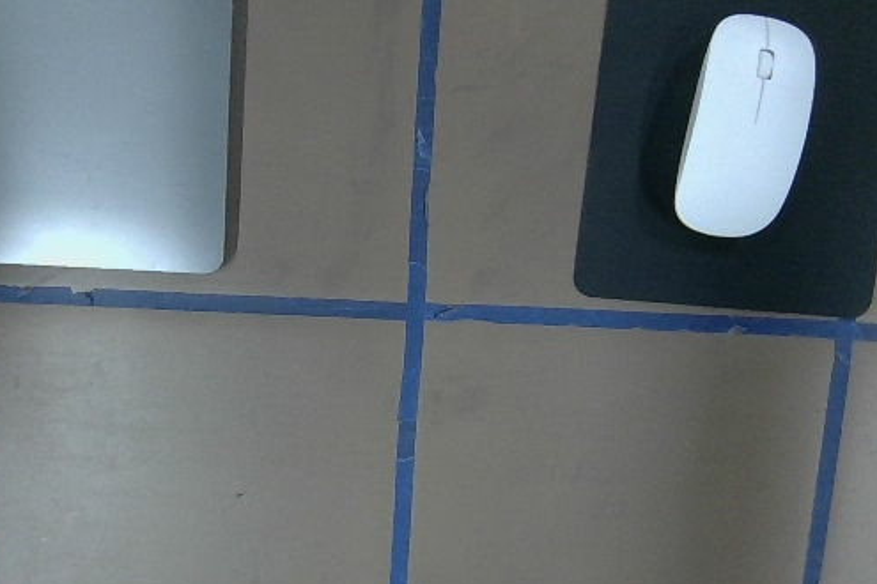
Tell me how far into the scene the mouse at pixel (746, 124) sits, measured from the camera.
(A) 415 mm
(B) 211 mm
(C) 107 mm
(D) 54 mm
(A)
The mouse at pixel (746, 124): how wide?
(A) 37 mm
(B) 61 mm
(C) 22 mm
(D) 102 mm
(B)
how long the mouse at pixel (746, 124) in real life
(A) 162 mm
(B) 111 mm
(B)
